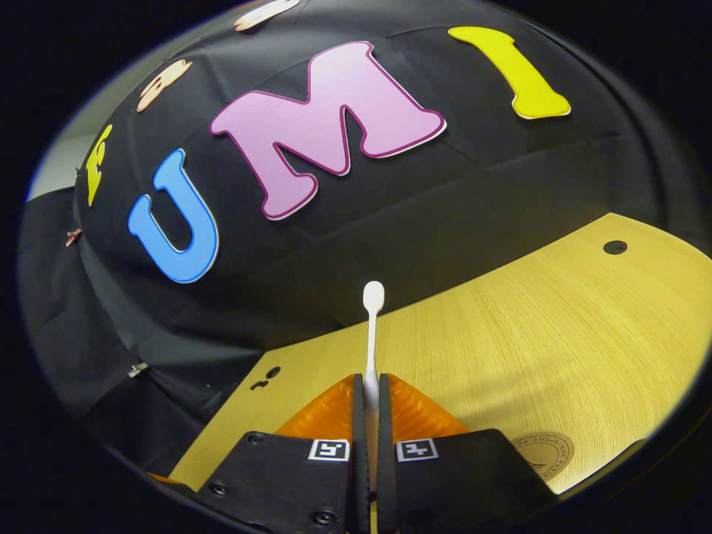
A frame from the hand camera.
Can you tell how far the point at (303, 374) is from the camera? 47.4 cm.
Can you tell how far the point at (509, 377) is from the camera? 22.1 cm.
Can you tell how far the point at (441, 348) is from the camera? 34.9 cm.
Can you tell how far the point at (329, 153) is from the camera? 35.8 cm.
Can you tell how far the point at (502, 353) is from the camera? 26.4 cm.
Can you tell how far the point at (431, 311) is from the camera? 46.0 cm.
